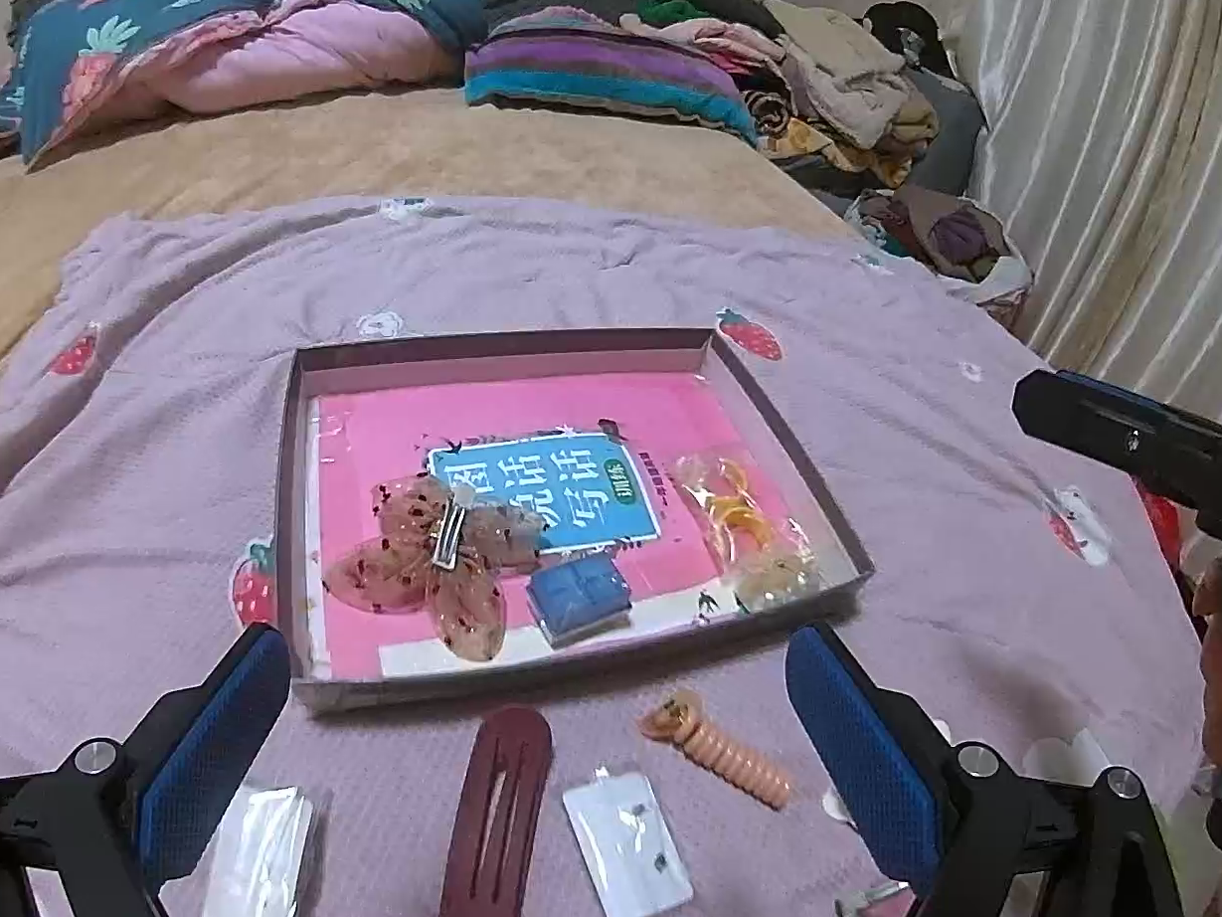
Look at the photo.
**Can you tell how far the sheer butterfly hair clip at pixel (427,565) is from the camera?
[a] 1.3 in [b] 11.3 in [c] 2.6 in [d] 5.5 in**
[b]

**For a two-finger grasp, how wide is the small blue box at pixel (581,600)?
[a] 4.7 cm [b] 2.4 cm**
[a]

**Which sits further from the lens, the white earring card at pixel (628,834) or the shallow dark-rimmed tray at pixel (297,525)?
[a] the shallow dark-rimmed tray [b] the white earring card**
[a]

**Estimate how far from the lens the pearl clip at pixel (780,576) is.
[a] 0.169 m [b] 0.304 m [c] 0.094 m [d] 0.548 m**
[b]

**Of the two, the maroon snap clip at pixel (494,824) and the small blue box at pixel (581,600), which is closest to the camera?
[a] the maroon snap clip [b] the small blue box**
[a]

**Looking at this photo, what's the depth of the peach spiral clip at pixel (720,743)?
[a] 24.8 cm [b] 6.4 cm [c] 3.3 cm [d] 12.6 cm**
[a]

